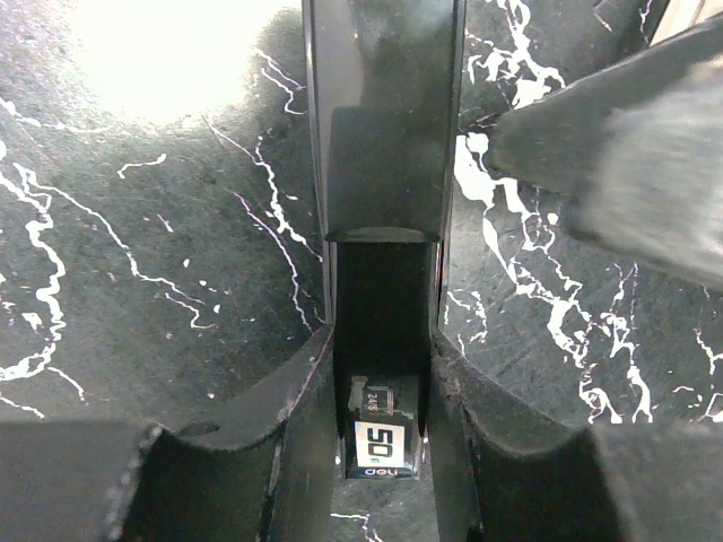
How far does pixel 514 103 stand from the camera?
0.538 feet

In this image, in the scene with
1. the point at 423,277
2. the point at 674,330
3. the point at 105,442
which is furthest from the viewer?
the point at 674,330

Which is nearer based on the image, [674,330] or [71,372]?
[71,372]

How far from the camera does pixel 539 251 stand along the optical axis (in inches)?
7.18

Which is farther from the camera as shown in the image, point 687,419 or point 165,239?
point 687,419

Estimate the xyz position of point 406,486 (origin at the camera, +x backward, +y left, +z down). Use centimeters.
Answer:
(-19.2, -1.8, 8.5)

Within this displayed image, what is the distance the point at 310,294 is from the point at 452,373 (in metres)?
0.07

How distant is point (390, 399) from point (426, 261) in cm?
3.8

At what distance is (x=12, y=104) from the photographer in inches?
4.95

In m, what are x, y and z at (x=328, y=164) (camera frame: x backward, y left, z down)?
(-0.089, 0.006, -0.019)

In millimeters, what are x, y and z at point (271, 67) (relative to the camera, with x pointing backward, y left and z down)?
(-140, 25, -58)

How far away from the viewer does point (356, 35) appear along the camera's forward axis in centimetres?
8.0

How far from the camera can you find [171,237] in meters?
0.14

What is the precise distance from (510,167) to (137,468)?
10.2 centimetres

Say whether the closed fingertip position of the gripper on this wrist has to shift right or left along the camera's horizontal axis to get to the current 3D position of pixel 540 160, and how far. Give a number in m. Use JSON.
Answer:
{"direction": "right", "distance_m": 0.036}

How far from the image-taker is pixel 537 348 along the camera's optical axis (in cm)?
19.4

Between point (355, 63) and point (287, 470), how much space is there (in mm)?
65

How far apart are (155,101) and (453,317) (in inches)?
4.63

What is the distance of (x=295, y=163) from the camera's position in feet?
0.49

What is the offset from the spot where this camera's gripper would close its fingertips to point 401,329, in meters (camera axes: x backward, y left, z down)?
(0.038, -0.003, -0.006)

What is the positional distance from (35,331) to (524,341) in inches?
6.48

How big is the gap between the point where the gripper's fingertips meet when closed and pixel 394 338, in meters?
0.04

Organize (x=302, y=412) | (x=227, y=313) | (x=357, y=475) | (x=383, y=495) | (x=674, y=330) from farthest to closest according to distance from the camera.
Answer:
1. (x=674, y=330)
2. (x=383, y=495)
3. (x=227, y=313)
4. (x=357, y=475)
5. (x=302, y=412)

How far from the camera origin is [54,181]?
132 millimetres

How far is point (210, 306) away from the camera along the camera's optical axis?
15.2 centimetres

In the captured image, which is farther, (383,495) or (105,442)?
(383,495)

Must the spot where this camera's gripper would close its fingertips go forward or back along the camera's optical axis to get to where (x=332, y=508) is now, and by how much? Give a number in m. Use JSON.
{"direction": "forward", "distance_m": 0.036}
